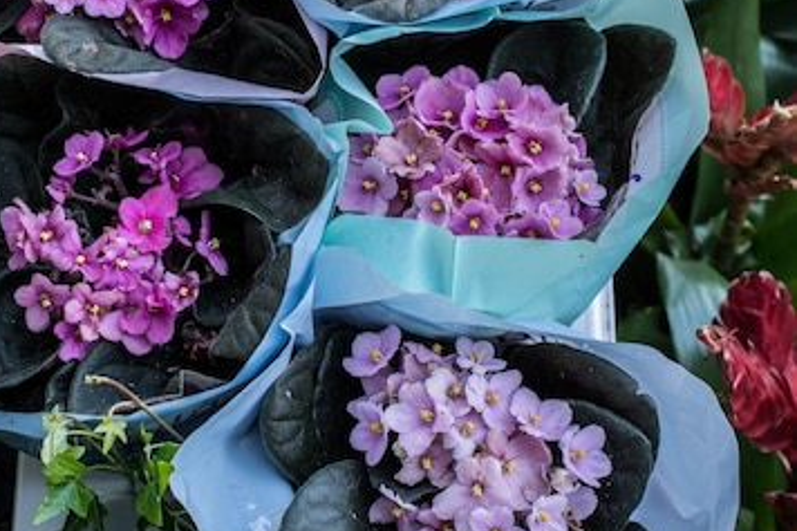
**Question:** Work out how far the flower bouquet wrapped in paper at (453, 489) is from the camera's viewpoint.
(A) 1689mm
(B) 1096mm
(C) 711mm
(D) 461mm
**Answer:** B

